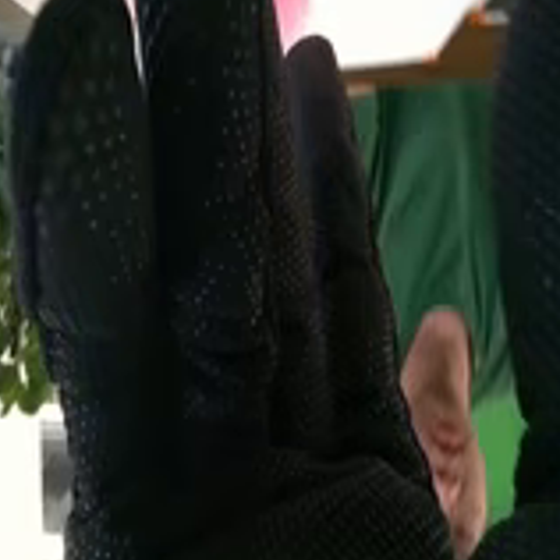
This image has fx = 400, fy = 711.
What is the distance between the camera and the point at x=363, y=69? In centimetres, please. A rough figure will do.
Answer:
36 centimetres
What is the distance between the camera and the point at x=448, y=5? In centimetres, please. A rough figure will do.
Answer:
25 centimetres
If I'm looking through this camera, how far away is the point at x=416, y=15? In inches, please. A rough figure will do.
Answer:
11 inches
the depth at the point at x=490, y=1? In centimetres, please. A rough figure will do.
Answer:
25 centimetres
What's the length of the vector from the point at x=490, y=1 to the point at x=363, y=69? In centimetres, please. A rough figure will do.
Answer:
13 centimetres
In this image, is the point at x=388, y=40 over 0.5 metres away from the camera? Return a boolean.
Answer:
False
